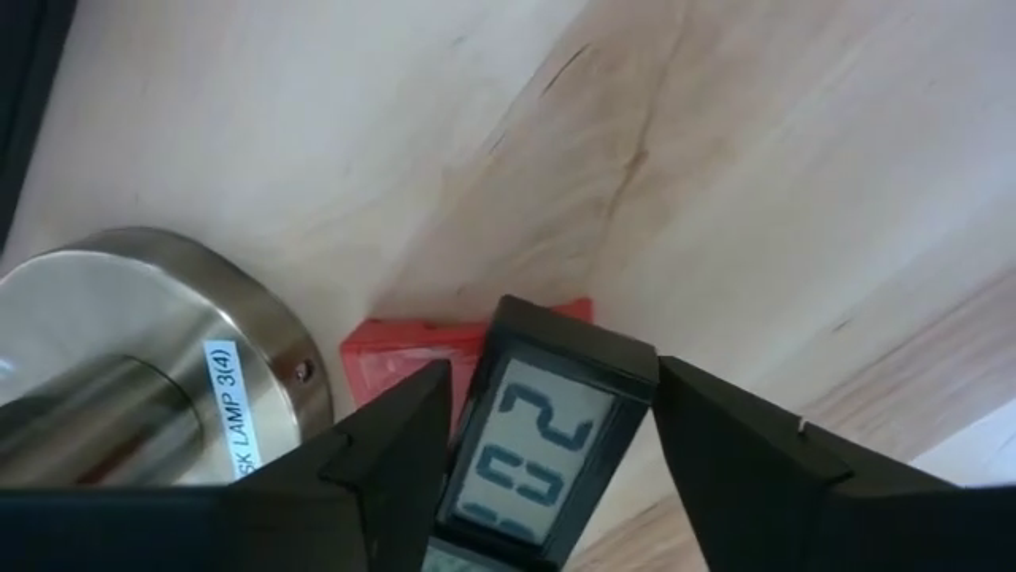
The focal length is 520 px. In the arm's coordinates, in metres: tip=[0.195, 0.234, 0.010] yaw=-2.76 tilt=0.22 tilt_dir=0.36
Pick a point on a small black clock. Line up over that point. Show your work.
Small black clock: pixel (532, 445)
Where the gripper would land: (558, 381)
Offset right in the picture ~ -0.003 m
Offset up in the picture ~ -0.006 m
Picture right, in the arm's axes = (cos(yaw), sin(yaw)) = (cos(-2.76), sin(-2.76)) = (-0.928, -0.372)
Picture up, in the arm's axes = (-sin(yaw), cos(yaw)) = (0.372, -0.928)
Move = offset right * picture right + offset up * picture up = -0.003 * (-0.928, -0.372) + (-0.006) * (0.372, -0.928) = (0.001, 0.007) m
New position = tip + move = (0.195, 0.234) + (0.001, 0.007) = (0.196, 0.241) m
Distance to move = sqrt(0.001**2 + 0.007**2) = 0.007 m
Lined up already (within 0.02 m)? 0.007 < 0.02, so yes
